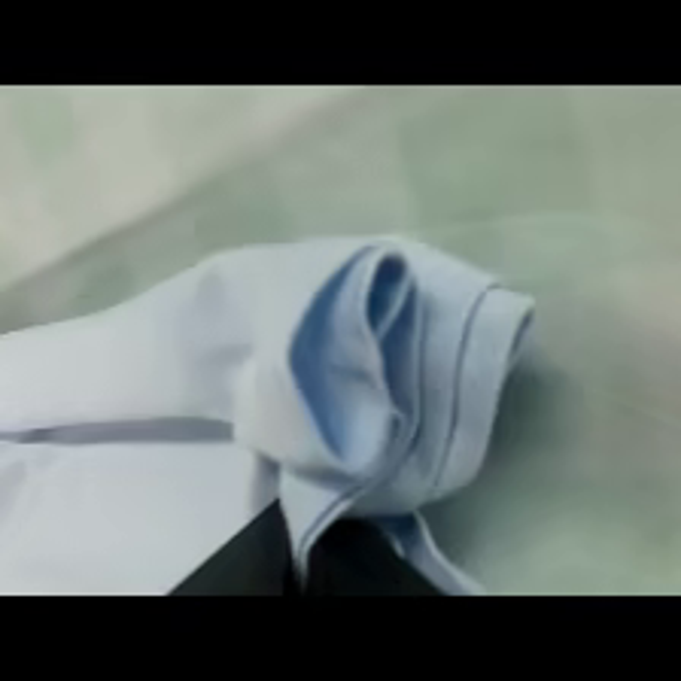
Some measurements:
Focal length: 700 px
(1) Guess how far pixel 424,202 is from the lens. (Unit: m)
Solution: The depth is 0.150m.
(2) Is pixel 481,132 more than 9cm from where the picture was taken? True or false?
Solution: True.
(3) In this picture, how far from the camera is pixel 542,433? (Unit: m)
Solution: It's roughly 0.147m from the lens.
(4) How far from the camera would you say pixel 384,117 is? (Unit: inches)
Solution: Its depth is about 6.0in.
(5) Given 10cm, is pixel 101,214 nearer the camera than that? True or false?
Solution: False.
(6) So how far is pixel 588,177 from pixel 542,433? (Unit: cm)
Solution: 5.2cm
